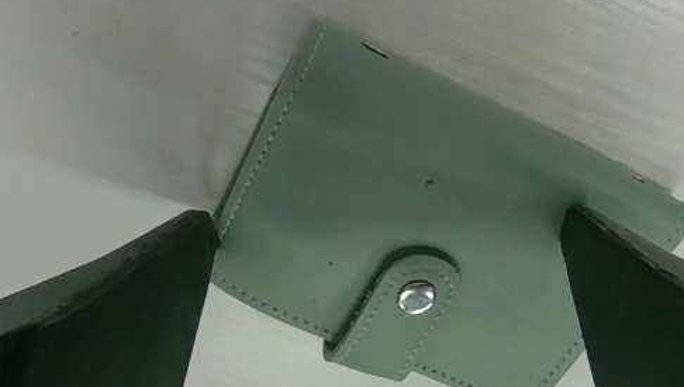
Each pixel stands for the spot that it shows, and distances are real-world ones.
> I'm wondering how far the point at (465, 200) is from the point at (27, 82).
10.9 cm.
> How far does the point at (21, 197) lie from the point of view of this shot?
16.5 cm.
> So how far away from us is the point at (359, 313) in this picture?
16.6 cm.
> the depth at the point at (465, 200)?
15.1 cm.
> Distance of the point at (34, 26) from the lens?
14.1 cm.
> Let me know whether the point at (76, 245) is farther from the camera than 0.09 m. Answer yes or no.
Yes.
